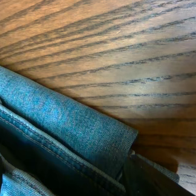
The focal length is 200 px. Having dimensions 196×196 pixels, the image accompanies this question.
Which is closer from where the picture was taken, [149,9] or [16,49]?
[149,9]

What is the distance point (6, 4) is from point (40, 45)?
0.047 m

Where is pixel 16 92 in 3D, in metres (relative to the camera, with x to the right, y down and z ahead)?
(-0.054, -0.004, 0.124)

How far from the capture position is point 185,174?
116mm

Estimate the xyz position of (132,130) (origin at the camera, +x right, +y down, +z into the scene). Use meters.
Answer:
(0.018, 0.018, 0.116)

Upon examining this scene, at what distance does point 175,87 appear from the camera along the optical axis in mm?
111

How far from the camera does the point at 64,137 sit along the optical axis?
113mm

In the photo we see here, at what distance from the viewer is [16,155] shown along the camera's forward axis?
121 mm

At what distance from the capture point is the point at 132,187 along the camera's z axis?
89 millimetres

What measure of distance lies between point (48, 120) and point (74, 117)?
1.7 centimetres

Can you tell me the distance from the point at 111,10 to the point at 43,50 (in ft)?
0.173

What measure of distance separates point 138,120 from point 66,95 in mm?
49

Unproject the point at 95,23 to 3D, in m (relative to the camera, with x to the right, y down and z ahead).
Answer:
(-0.002, -0.045, 0.120)

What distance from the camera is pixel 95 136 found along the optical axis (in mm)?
111

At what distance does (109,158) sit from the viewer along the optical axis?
10.6cm

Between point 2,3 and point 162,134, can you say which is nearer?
point 162,134

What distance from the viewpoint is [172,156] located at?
0.383ft

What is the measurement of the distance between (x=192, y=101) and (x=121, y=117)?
0.037 m

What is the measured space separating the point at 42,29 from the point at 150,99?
8.5 cm

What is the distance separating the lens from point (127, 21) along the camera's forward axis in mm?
114
